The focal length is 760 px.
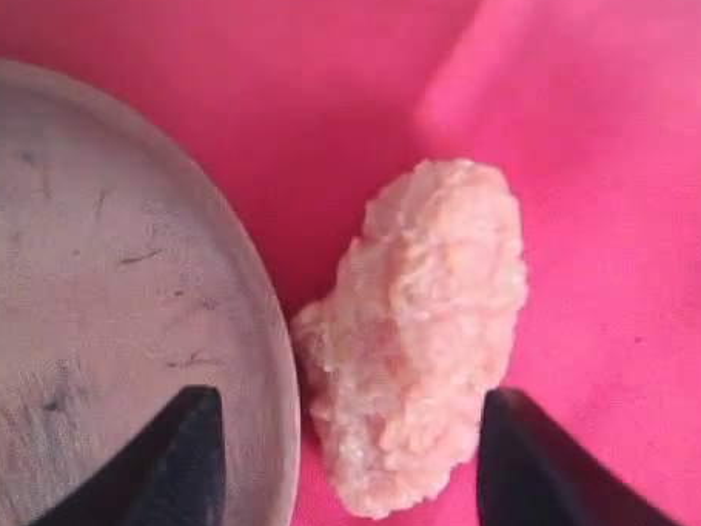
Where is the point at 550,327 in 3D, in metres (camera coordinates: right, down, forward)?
(0.042, 0.014, 0.161)

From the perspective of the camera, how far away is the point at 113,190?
16.6 centimetres

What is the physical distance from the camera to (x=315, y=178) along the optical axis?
16.5cm

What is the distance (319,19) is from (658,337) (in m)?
0.098

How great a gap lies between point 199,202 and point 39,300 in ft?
0.145

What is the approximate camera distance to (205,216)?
0.525 feet

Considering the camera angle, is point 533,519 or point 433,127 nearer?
point 533,519

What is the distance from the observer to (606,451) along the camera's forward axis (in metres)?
0.161

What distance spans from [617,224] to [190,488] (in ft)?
0.339

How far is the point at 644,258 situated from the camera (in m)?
0.158

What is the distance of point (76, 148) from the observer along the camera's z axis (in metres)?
0.165

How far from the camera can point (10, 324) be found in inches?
6.77

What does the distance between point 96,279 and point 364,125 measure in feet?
0.224

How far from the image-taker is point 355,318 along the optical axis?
0.488 feet

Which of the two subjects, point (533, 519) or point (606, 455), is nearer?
point (533, 519)

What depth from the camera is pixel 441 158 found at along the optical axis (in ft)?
0.529

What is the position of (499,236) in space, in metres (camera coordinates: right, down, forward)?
(0.029, -0.005, 0.146)

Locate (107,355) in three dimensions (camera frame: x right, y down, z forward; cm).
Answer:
(-5.4, 2.0, 16.9)

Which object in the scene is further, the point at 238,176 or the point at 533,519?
the point at 238,176

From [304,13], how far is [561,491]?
0.116 meters

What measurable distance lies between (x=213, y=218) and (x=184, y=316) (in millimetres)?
23
